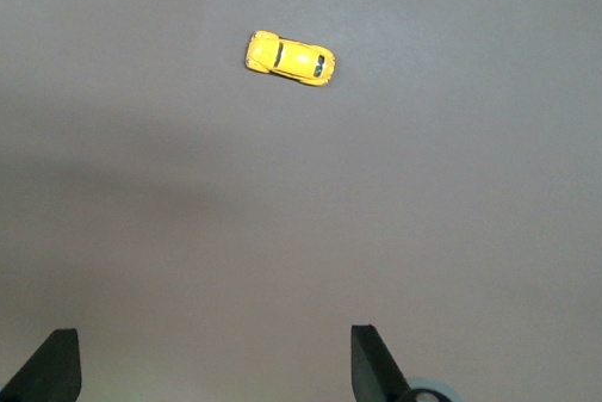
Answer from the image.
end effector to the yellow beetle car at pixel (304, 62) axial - 38.6 centimeters
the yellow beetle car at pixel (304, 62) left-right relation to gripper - Right
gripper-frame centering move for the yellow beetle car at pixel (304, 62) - 8.0 centimeters to the right, then 13.4 centimeters up
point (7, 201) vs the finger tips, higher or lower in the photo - Higher
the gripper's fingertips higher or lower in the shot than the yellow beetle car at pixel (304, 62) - Lower
